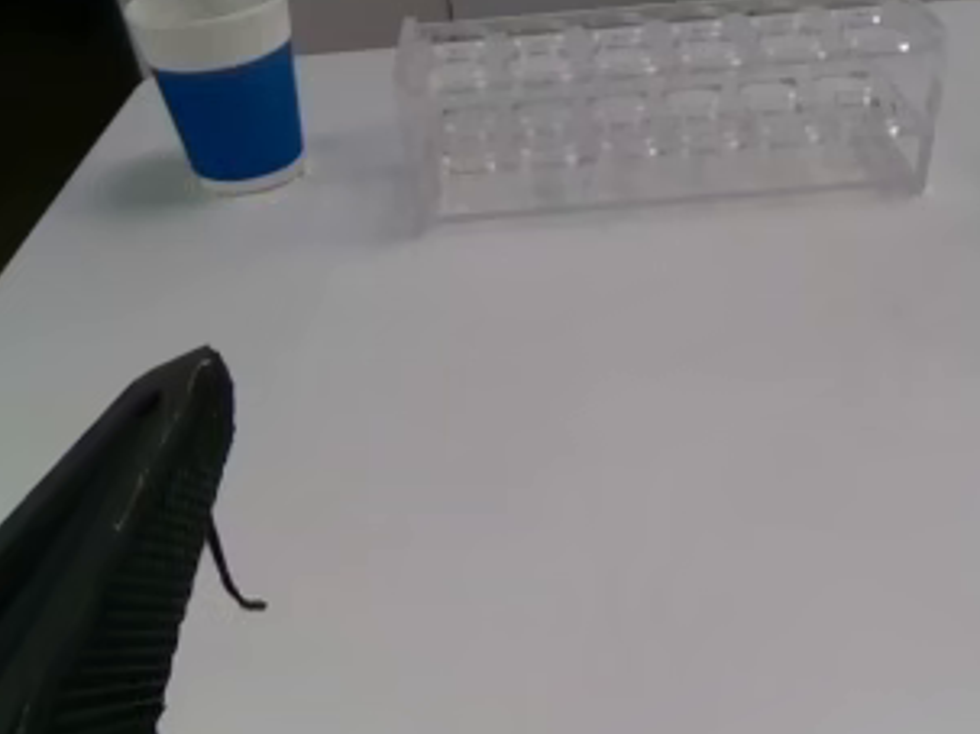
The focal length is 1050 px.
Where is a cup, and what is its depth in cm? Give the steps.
Pixel: (218, 56)
Endpoints: (208, 17), (235, 193)
Size in pixels = √((235 − 208)² + (193 − 17)²) = 178 px
Real size ≈ 8.7 cm
Depth = focal length × real size / size in pixels = 1050 × 8.7 / 178 = 51.3 cm
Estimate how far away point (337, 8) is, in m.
1.33
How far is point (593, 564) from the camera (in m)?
0.32
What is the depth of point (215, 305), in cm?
45.7
